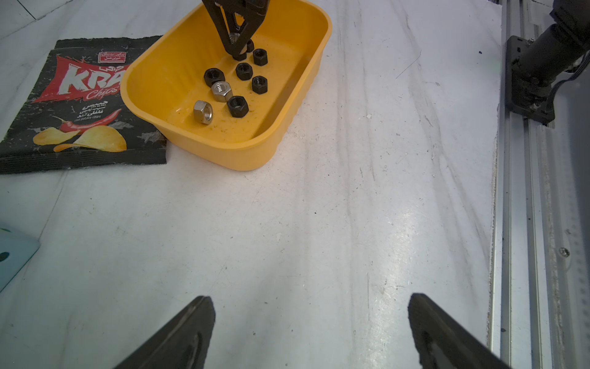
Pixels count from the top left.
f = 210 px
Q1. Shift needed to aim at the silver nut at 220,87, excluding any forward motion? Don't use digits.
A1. left by eleven centimetres, up by seven centimetres

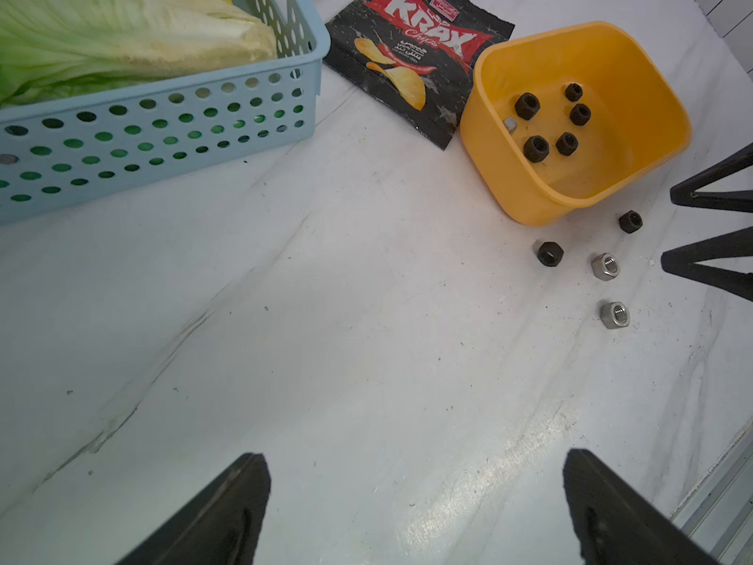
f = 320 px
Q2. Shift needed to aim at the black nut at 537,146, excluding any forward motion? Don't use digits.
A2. right by fourteen centimetres, up by six centimetres

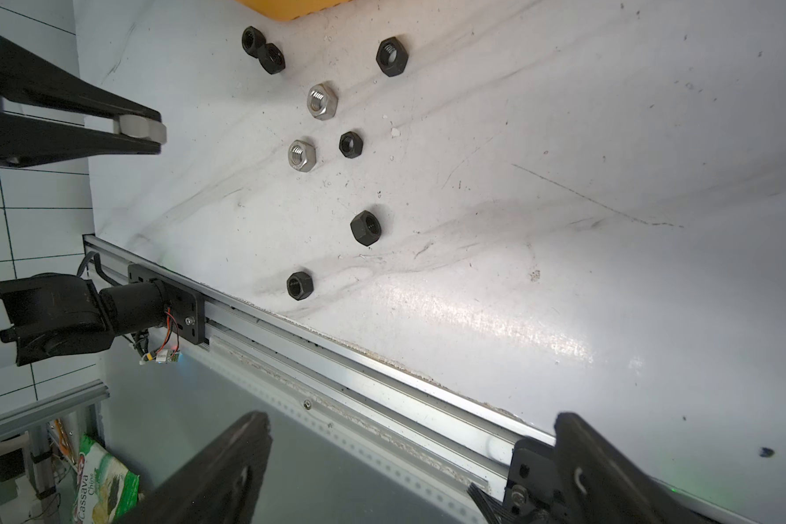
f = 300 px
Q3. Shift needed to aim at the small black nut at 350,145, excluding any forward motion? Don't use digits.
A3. left by six centimetres, up by six centimetres

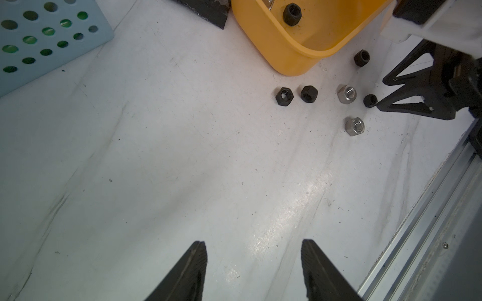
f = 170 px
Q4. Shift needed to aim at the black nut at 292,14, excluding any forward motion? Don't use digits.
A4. right by six centimetres, up by fourteen centimetres

